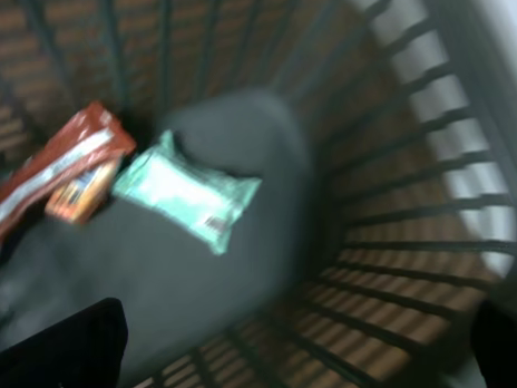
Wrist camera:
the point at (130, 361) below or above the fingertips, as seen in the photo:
below
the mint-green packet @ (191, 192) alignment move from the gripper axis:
104 mm left, then 85 mm down
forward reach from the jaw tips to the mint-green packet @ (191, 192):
248 mm
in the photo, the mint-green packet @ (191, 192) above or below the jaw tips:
above
